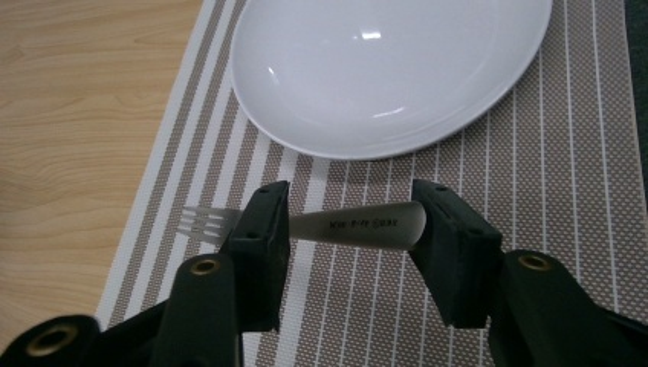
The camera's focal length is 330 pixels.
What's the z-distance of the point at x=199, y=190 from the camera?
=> roughly 232 mm
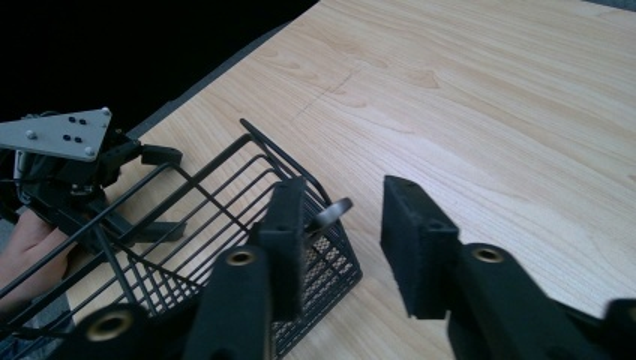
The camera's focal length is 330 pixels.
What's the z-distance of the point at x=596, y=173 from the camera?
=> roughly 250 mm
